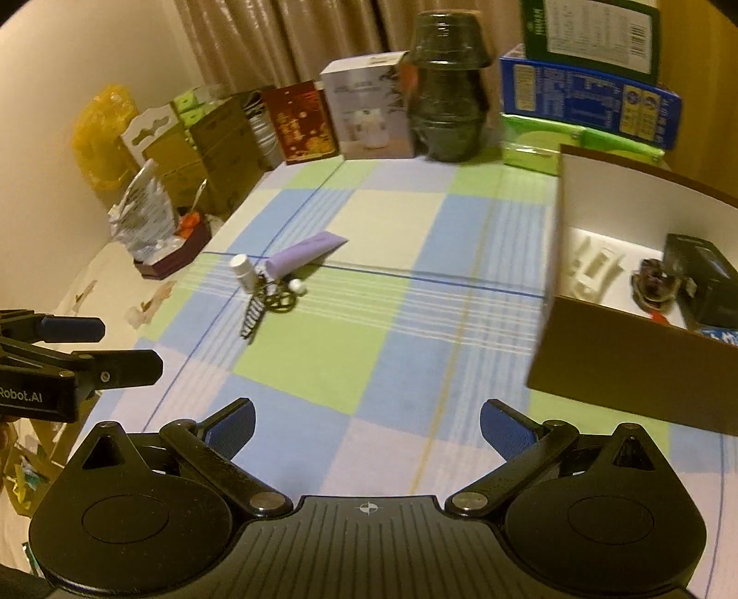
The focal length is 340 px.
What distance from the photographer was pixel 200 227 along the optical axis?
3.332ft

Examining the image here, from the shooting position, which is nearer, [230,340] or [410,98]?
[230,340]

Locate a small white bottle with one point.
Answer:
(243, 272)

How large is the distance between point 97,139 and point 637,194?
168.0cm

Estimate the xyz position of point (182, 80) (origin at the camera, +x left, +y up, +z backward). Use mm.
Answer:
(1048, 1362, -1400)

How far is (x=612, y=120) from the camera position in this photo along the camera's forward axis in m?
0.333

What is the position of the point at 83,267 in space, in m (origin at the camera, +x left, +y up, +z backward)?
(1.352, 0.252, -1.221)

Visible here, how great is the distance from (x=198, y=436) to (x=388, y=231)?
39.1 cm

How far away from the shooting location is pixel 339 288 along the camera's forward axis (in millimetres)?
394

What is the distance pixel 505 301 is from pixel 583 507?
0.310 metres

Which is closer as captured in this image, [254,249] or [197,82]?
[254,249]

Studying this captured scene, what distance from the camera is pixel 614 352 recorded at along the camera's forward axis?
0.191m

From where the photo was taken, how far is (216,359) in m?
0.360

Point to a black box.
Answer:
(704, 286)

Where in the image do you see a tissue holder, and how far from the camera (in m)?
[152,231], 0.993 m

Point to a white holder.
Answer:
[595, 267]

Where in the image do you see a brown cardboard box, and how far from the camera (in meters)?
[614, 346], 0.188 meters

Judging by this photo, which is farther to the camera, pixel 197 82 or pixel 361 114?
pixel 197 82

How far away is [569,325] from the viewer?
0.196 m

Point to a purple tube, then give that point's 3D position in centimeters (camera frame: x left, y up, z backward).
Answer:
[305, 252], at (7.5, 8.1, -40.8)

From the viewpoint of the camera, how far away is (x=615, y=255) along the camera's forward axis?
0.302 m

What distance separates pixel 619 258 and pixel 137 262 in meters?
1.276

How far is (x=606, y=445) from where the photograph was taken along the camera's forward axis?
6.8 cm
